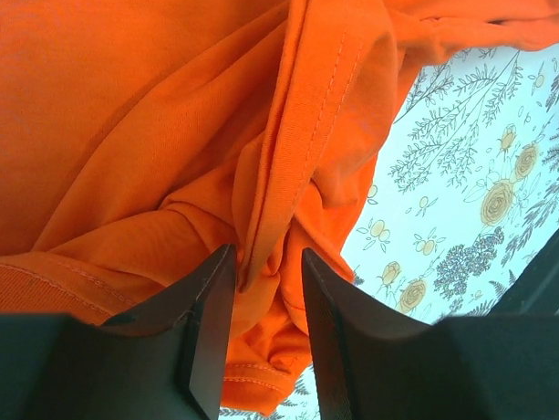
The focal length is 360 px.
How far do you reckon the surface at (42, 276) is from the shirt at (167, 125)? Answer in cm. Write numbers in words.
seven centimetres
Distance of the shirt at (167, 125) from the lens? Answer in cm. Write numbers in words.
fifteen centimetres
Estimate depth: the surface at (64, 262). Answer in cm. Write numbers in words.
thirteen centimetres
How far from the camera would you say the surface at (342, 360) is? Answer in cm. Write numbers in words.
seven centimetres
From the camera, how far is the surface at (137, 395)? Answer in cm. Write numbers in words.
five centimetres
